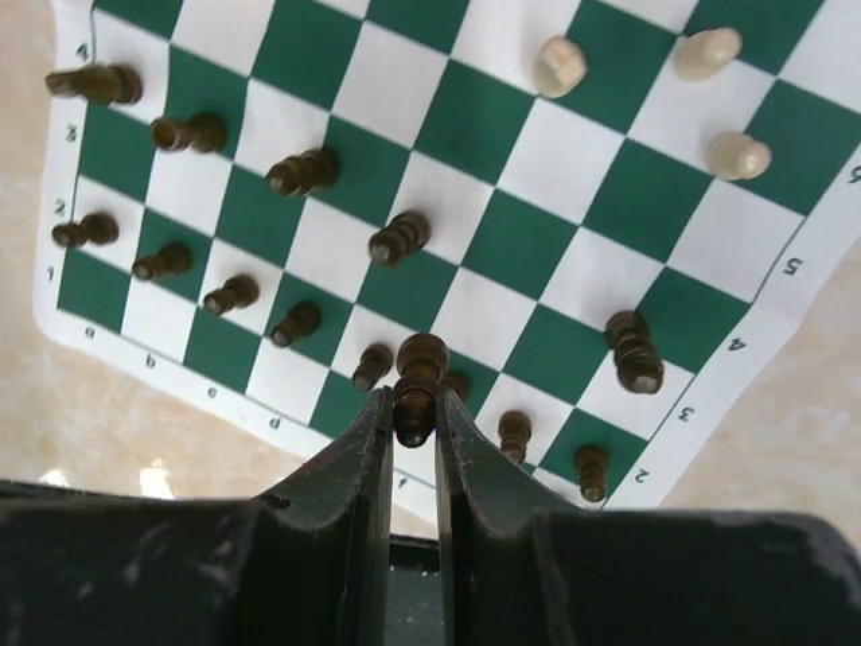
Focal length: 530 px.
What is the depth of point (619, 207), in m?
0.21
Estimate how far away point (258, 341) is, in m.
0.26
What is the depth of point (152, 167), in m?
0.24
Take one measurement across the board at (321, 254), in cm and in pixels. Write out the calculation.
Actual size: about 36.7 cm
Edges: (38, 254), (842, 254)
Size in the image = 842 - 38 = 804 px
